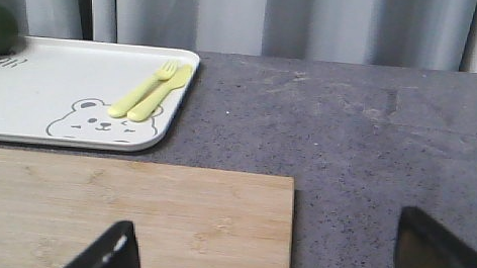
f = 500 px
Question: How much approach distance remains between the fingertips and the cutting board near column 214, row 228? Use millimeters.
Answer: Approx. 234 millimeters.

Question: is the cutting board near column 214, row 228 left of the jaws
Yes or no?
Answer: Yes.

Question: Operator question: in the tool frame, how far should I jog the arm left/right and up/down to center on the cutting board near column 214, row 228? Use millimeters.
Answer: 41 millimeters to the left / 148 millimeters down.

